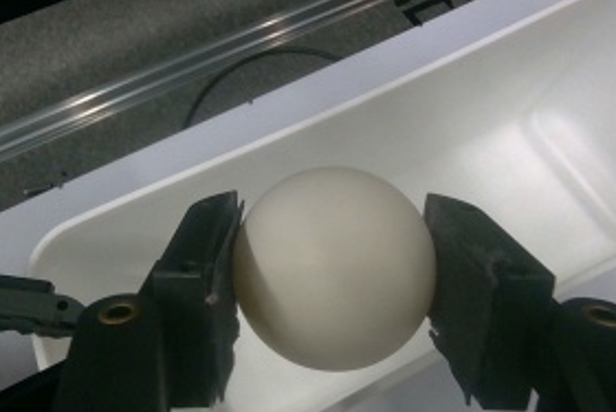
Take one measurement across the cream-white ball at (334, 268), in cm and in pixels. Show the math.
Real size ≈ 3.9 cm
Endpoints: (334, 168), (334, 369)
Size in pixels = 369 - 168 = 201 px
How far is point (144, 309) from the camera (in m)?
0.070
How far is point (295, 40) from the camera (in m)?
1.210
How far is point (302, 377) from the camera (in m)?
0.233
